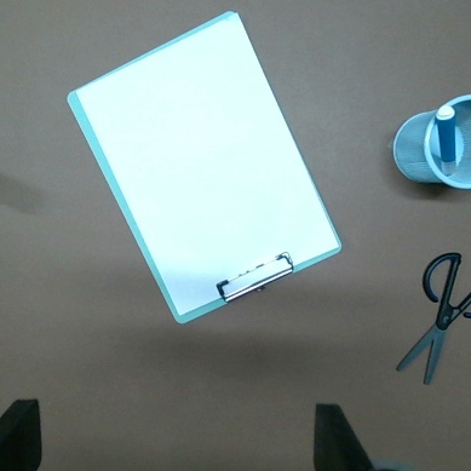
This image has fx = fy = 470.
- The distance from the gripper fingertips to the blue marker @ column 446, row 138 is what? [inches] No need to be exact.
- I estimate 17 in.
